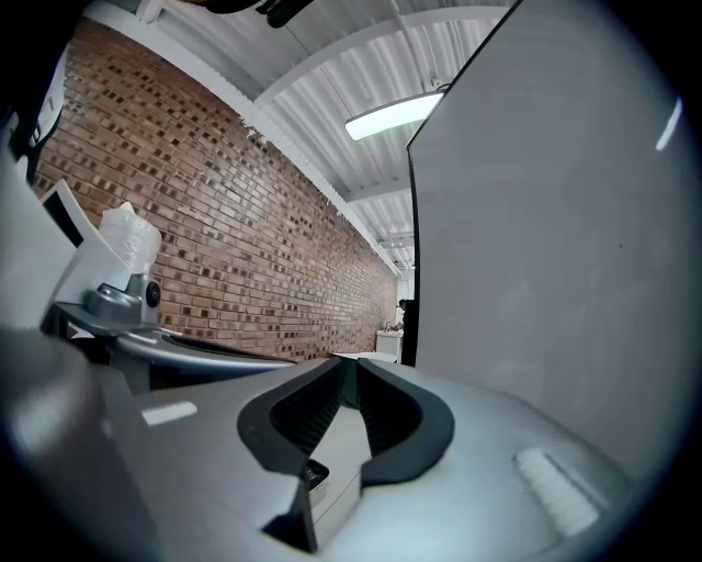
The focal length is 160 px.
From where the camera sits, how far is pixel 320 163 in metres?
1.951

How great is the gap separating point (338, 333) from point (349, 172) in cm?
221.5

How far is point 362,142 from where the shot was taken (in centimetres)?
164.0

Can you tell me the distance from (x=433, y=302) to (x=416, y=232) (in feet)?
0.673

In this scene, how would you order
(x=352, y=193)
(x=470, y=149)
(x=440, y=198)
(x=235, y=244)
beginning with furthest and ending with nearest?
(x=352, y=193), (x=235, y=244), (x=440, y=198), (x=470, y=149)

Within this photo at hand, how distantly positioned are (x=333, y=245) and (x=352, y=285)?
2.385 feet

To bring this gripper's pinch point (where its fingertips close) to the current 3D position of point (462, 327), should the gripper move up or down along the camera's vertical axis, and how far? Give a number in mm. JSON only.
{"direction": "down", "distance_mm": 33}

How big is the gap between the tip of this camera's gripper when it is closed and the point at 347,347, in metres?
2.364

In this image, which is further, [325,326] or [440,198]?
[325,326]

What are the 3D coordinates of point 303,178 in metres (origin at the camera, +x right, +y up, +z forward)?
(-0.499, 1.065, 1.576)

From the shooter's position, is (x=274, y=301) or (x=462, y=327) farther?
(x=274, y=301)

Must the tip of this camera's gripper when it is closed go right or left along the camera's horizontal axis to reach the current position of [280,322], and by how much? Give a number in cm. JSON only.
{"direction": "left", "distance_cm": 58.9}

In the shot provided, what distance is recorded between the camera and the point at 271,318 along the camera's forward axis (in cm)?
125.2

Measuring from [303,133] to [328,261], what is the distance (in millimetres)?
1583

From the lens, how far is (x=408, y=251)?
13.276ft

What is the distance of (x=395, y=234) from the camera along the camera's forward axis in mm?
3682

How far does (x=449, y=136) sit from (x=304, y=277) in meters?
1.521

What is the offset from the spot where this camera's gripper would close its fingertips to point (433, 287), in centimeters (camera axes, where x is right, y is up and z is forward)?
(19.1, 3.3, 23.3)

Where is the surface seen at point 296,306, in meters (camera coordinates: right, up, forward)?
(-0.502, -0.270, 1.503)

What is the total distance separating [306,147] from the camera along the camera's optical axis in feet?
5.629

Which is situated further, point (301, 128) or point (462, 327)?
point (301, 128)

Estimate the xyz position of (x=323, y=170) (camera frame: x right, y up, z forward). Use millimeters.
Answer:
(-380, 1510, 2071)

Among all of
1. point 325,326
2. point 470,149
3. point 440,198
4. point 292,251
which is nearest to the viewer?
point 470,149

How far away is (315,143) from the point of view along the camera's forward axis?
5.458 feet

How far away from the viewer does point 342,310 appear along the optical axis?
222.8 cm

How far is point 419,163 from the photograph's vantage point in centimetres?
43.9

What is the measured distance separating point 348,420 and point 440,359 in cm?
180.7
